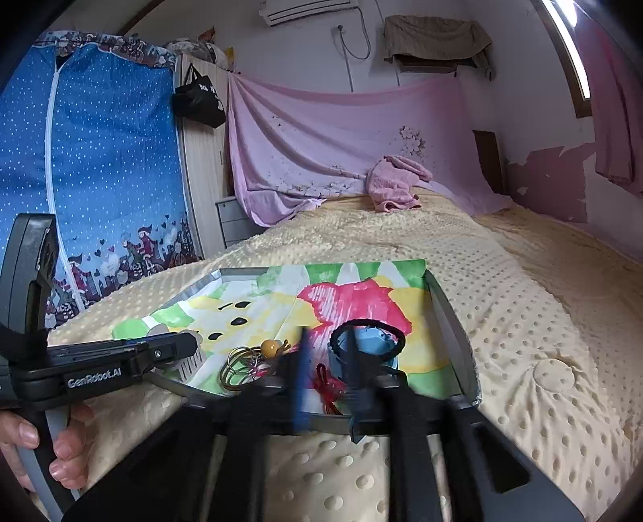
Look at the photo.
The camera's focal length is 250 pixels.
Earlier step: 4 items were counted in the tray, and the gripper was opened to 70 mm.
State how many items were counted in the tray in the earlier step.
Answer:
4 items were counted in the tray.
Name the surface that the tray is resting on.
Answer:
A bed with a cream dimpled cover.
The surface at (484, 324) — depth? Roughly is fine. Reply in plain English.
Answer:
24cm from the camera.
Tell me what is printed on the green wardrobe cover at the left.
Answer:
The cover is blue, with white dots and small figures.
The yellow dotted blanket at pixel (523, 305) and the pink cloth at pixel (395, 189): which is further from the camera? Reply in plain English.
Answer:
It would be the pink cloth.
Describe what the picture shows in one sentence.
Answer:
A hand-held gripper points at a colourful tray holding small accessories on a cream bed, with a blue patterned wardrobe cover and a pink cloth behind it.
